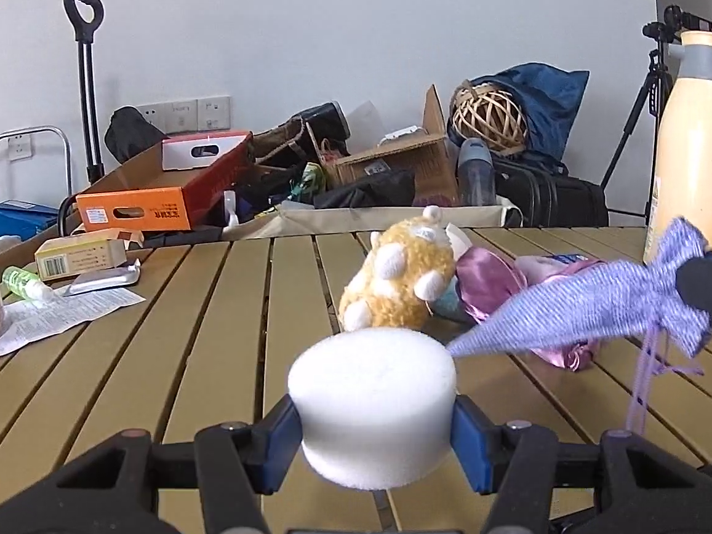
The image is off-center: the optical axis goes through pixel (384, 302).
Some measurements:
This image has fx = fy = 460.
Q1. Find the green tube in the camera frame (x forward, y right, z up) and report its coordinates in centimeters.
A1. (42.1, -40.6, 1.2)

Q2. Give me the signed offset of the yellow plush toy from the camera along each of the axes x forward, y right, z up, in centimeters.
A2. (29.5, 1.5, 1.0)

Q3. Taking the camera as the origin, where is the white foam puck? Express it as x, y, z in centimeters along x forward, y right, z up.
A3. (13.7, -0.1, -3.1)

